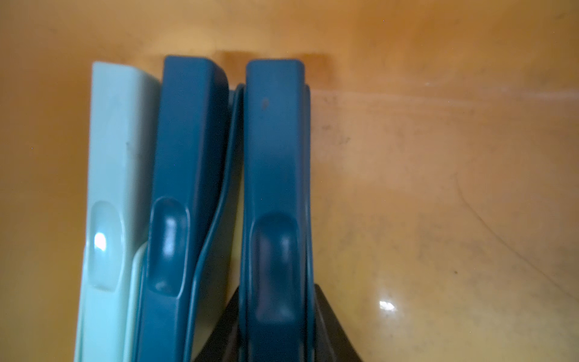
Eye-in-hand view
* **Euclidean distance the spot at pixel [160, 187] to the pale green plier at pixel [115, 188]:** 20 mm
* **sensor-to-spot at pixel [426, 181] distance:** 92 mm
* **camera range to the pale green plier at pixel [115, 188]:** 80 mm
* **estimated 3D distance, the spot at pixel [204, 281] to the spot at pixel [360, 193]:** 78 mm
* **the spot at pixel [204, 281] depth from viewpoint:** 83 mm
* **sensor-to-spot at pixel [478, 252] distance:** 90 mm
